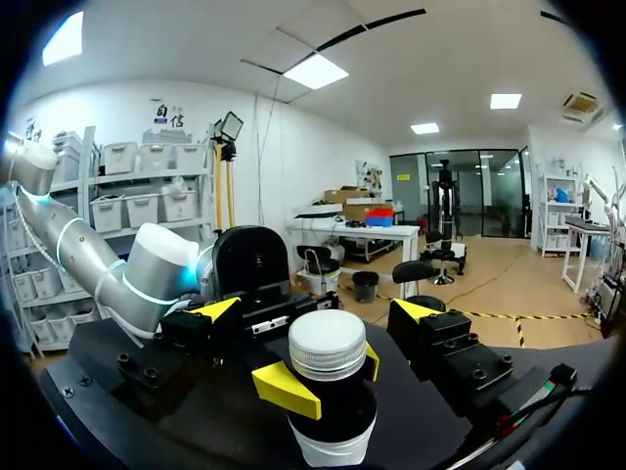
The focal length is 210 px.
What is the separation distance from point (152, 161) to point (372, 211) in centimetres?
210.3

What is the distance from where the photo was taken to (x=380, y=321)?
1.566 metres

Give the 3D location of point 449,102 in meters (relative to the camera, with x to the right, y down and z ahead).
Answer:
(2.084, -2.059, 2.289)

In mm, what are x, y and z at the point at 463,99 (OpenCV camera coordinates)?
(2240, -2049, 2085)

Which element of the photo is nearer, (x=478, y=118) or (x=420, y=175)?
(x=478, y=118)

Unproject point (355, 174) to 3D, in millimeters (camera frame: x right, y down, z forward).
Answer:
(762, -1167, 4034)

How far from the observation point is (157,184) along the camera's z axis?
1431mm

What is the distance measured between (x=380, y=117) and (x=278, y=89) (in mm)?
1988

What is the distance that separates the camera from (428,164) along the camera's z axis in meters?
4.621

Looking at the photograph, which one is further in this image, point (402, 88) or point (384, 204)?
point (384, 204)

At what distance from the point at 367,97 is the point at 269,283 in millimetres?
3267

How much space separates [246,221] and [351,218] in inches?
60.08

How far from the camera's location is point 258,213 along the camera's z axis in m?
2.470

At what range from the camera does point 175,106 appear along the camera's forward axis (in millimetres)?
1545

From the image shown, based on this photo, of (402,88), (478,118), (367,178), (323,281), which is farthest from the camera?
(367,178)

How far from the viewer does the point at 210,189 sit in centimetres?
154.5

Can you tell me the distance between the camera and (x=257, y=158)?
7.893ft

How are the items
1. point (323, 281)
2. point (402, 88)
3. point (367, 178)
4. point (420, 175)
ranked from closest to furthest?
point (323, 281) → point (402, 88) → point (367, 178) → point (420, 175)

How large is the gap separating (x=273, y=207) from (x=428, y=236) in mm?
2023

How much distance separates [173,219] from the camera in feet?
4.351

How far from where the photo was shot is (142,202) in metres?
1.073

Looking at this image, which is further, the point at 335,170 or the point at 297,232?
the point at 335,170

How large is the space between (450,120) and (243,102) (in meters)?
3.658
